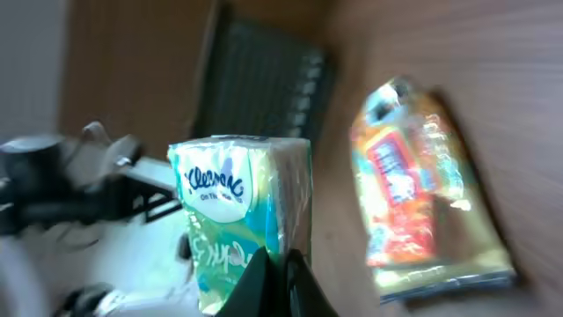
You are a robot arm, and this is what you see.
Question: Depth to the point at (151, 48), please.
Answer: ~88.0 cm

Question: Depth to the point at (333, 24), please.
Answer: ~72.6 cm

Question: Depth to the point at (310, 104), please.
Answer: ~63.8 cm

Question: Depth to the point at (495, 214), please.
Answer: ~20.9 cm

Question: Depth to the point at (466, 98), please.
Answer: ~26.0 cm

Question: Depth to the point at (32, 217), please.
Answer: ~38.6 cm

